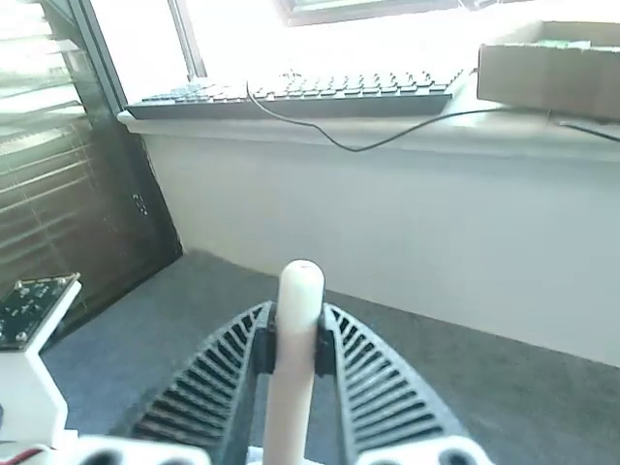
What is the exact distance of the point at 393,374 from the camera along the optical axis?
97 mm

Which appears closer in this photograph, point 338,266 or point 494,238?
point 494,238

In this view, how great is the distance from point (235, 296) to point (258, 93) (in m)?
0.32

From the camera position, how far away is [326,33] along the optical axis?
2.835ft

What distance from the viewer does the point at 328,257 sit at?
63.7 cm

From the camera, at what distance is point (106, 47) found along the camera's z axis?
2.209 ft

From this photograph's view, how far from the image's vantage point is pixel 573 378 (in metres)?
0.47

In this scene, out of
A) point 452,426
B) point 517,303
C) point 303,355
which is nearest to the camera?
point 452,426

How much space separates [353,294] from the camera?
652 millimetres

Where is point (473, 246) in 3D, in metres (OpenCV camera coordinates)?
(0.172, 0.015, 0.496)

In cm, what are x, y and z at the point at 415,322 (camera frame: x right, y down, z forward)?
(12.4, 11.8, 58.0)

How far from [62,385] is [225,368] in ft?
1.98

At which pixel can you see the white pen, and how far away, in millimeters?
(298, 330), 119 millimeters

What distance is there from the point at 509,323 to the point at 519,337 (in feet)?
0.08

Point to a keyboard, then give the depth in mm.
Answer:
[320,92], 480 mm

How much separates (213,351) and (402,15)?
2.664 feet

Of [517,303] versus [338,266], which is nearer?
[517,303]

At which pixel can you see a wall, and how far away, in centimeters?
(436,233), 51.3 centimeters

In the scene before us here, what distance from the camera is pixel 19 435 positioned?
17.5 cm

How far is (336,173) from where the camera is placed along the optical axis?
1.790ft
